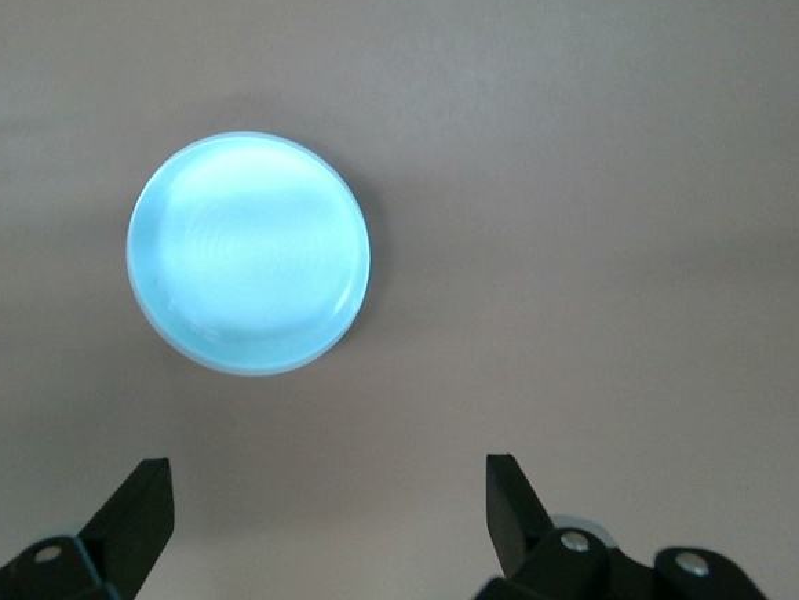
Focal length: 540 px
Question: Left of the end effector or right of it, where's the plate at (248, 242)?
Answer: left

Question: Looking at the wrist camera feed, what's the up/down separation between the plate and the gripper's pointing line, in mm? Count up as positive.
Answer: +53

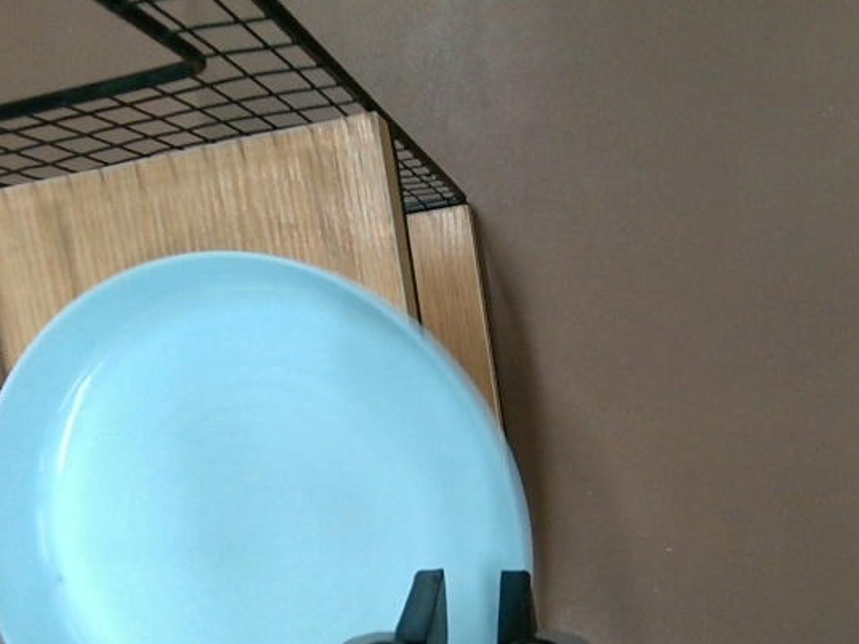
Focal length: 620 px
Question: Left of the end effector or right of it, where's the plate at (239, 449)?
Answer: left

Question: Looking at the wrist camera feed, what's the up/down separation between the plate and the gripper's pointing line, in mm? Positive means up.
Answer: +33

